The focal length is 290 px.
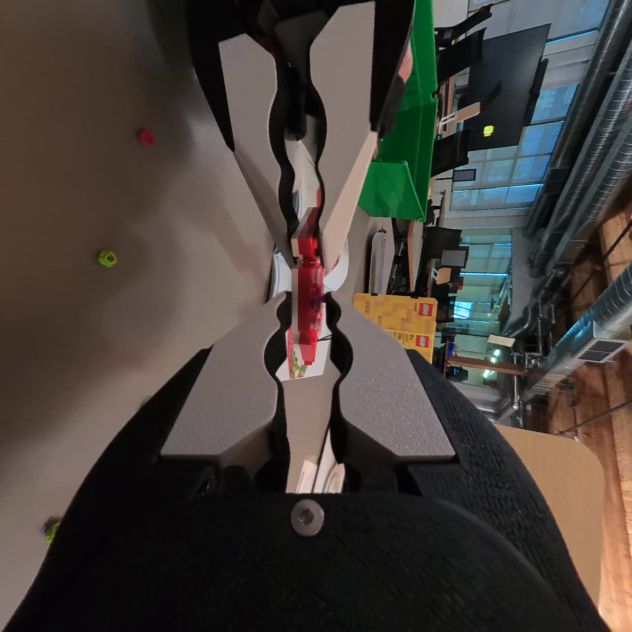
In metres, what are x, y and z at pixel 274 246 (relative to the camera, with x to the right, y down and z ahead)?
(-0.041, -0.066, 0.273)

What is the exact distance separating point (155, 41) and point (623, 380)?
5.634 metres

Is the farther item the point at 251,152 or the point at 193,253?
the point at 193,253

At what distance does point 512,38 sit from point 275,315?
645.7 cm

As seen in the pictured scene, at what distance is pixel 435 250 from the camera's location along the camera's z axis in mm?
4017

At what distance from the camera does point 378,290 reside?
633mm

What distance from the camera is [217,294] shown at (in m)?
0.211

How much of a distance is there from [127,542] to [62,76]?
6.76 inches

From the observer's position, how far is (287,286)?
295 millimetres

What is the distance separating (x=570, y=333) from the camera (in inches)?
164.48

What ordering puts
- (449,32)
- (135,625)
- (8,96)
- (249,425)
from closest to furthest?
(135,625), (249,425), (8,96), (449,32)

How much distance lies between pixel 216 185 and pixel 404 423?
198 mm

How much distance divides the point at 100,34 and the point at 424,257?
4208 millimetres

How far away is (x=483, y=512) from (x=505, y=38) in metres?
6.500

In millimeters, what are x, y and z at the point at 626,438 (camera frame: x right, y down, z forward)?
(3709, 1463, 3495)

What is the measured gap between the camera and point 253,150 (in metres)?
0.130

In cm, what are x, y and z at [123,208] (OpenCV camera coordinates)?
(-9.9, -5.5, 14.4)

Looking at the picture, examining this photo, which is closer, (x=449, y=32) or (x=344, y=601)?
(x=344, y=601)

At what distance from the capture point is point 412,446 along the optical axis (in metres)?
0.066

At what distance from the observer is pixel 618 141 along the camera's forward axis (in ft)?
12.943

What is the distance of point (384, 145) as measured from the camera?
0.556 metres

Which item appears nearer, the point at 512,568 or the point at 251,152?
the point at 512,568

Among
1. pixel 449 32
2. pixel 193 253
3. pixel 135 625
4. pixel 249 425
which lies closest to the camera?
pixel 135 625
